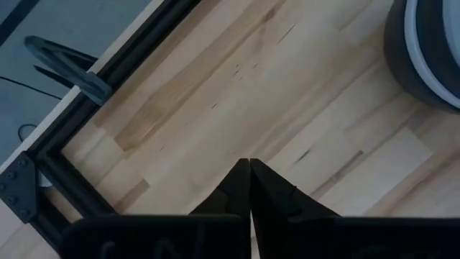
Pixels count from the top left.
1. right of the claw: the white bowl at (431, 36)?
yes
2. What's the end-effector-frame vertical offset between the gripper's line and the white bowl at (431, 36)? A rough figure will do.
up: 6 cm
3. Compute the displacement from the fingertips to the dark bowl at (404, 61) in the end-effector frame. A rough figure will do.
right: 12 cm, up: 5 cm, forward: 9 cm
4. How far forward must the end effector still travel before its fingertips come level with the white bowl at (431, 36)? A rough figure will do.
6 cm
